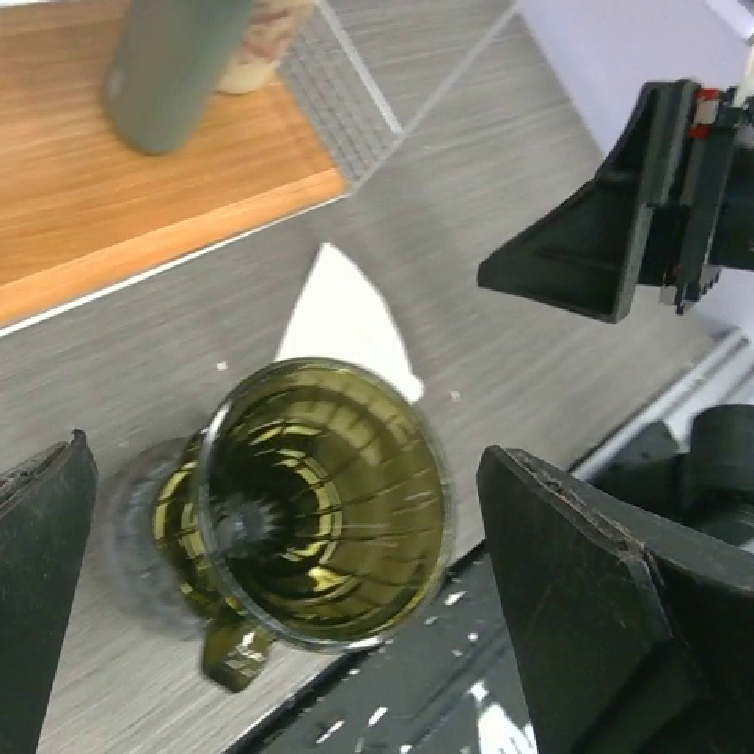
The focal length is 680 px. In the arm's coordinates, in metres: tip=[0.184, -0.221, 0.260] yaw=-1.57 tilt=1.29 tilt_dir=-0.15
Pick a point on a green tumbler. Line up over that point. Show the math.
Green tumbler: pixel (181, 35)
Spot straight below the gripper: (83, 573)
Offset right in the picture ~ -0.002 m
Offset up in the picture ~ 0.261 m
Picture right, in the arm's axes = (cos(yaw), sin(yaw)) = (cos(-1.57), sin(-1.57)) = (0.001, -1.000)
Picture up, in the arm's axes = (-sin(yaw), cos(yaw)) = (1.000, 0.001)
Move = offset right * picture right + offset up * picture up = -0.002 * (0.001, -1.000) + 0.261 * (1.000, 0.001) = (0.261, 0.002) m
New position = tip + move = (0.184, -0.221) + (0.261, 0.002) = (0.445, -0.219) m
Length of the move = sqrt(0.261**2 + 0.002**2) = 0.261 m
Already lined up (within 0.02 m)? 0.261 >= 0.02, so no
